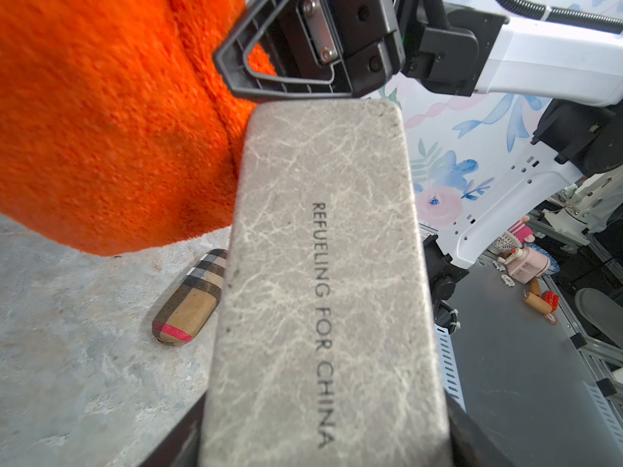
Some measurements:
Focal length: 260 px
[request] Depth-wise, which is further back, the point at 168,72 or the point at 548,372?
[reply] point at 548,372
[request] camera to the point at 56,225 distance pls
Measure in m. Round it. Number only.
[reply] 0.12
[request] How far away from the viewer does the point at 25,414 sit (m)? Round it. Number only.
[reply] 0.28
